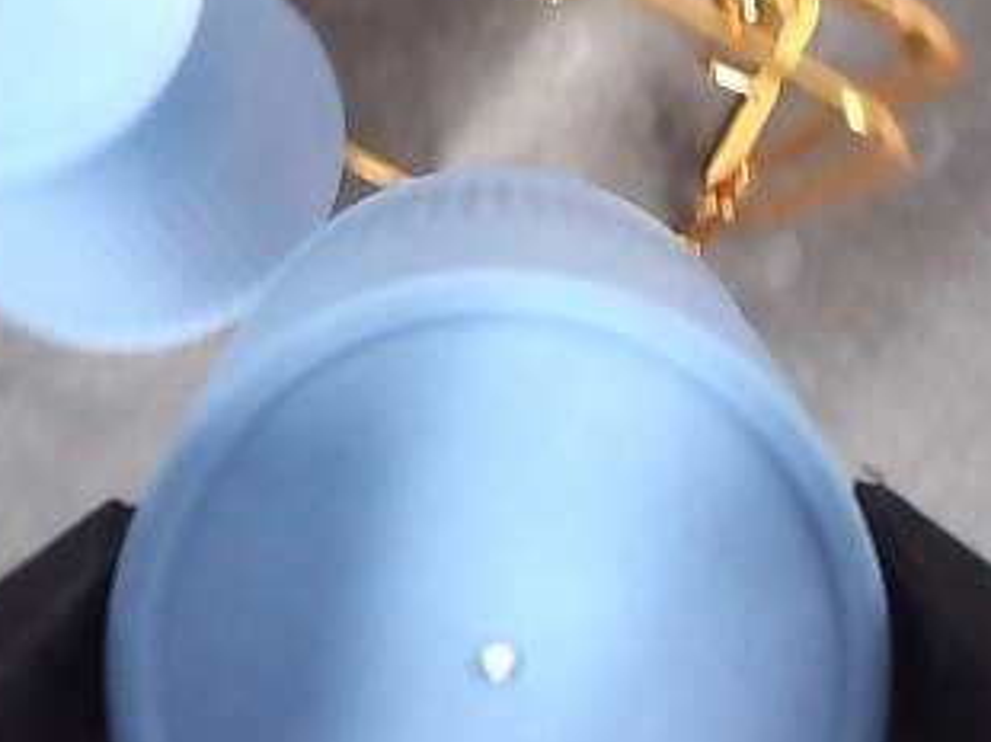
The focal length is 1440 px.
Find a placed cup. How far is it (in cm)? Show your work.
Pixel: (503, 628)
Endpoints: (119, 570), (877, 570)
Size in pixels = 877 − 119 = 758 px
Actual size ≈ 5.3 cm
Distance = focal length × actual size / size in pixels = 1440 × 5.3 / 758 = 10.1 cm
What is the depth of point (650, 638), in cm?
10.2
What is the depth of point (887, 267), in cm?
32.4
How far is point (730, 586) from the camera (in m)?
0.10
